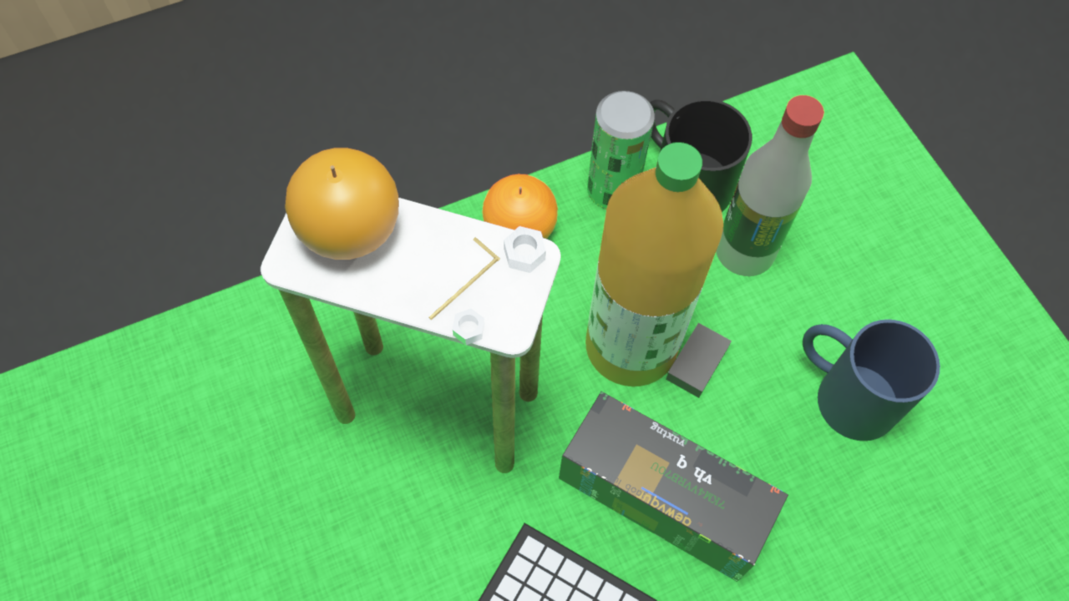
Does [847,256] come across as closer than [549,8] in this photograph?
Yes

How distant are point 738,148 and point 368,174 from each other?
480 millimetres

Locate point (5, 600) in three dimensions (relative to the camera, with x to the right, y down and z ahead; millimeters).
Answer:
(-444, 252, 864)

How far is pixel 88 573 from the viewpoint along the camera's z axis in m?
0.875

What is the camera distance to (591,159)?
993mm

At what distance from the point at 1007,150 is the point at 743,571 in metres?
1.283

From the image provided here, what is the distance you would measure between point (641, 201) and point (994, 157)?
1.329 m

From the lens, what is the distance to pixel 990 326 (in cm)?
99.5

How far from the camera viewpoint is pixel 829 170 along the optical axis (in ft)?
3.509

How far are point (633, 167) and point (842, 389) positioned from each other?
27.8 centimetres

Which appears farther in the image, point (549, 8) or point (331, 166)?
point (549, 8)

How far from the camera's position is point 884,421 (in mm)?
891

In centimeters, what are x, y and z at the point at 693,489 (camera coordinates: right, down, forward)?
(13.1, 15.6, 84.7)

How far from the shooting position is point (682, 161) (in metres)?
0.699

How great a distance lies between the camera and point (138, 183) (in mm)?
1761

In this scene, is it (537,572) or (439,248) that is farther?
(537,572)

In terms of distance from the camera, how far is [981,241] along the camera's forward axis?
3.399ft
